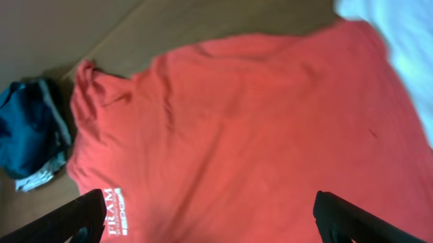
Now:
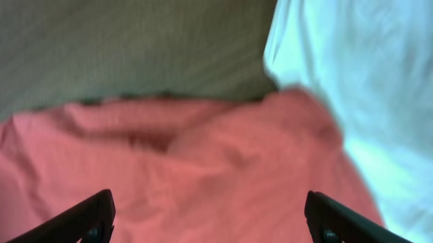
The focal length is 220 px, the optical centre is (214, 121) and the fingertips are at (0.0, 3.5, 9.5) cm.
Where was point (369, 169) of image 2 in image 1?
[410, 76]
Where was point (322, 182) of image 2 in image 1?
[371, 87]
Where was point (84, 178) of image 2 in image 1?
[200, 90]
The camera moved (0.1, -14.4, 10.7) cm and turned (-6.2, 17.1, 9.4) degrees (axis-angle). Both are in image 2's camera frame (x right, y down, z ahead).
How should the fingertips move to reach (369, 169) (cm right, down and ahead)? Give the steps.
Same point in image 1: (410, 76)
Lens distortion: small
Without the rotation = (410, 76) rotated by (6.2, -17.1, -9.4) degrees = (309, 39)
Parallax in y = 39 - 169 = -130 px
Pixels from centre = 39 - 121 = -82 px
Depth = (focal length * move down - pixels from centre * move ahead) / parallax = (220 * (-14.4) - (-82) * 10.7) / (-130) = (-3168 - (-877.4)) / (-130) = -2290.6 / (-130) = 17.6 cm
Right of the camera: about 12.5 cm
Down from the camera: about 4.0 cm
Offset = (right, down, depth) - fingertips = (12.5, 4.0, 17.6) - (0.0, 3.5, 9.5) = (12.5, 0.5, 8.1) cm
Would the fingertips close on that exact spot? no
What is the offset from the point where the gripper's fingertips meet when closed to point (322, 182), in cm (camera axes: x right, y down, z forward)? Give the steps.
Same point in image 1: (371, 87)
Lens distortion: small
Without the rotation = (371, 87) rotated by (6.2, -17.1, -9.4) degrees = (282, 51)
Parallax in y = 51 - 182 = -131 px
Pixels from centre = 51 - 121 = -70 px
Depth = (focal length * move down - pixels from centre * move ahead) / parallax = (220 * (-14.4) - (-70) * 10.7) / (-131) = (-3168 - (-749)) / (-131) = -2419 / (-131) = 18.5 cm
Right of the camera = (x - centre x) * depth / focal length = (322 - 214) * 18.5 / 220 = 9.1 cm
Down from the camera = (y - centre y) * depth / focal length = (182 - 121) * 18.5 / 220 = 5.1 cm
Offset = (right, down, depth) - fingertips = (9.1, 5.1, 18.5) - (0.0, 3.5, 9.5) = (9.1, 1.6, 9.0) cm
Would the fingertips close on that exact spot? no
